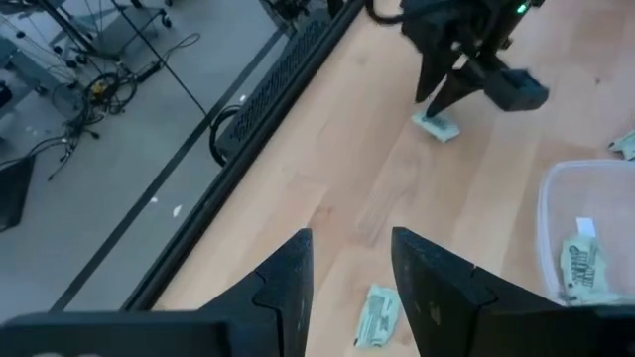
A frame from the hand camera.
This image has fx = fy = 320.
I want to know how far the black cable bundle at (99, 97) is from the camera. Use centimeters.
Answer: 227.0
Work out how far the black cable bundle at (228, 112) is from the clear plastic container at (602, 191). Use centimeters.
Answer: 134.6
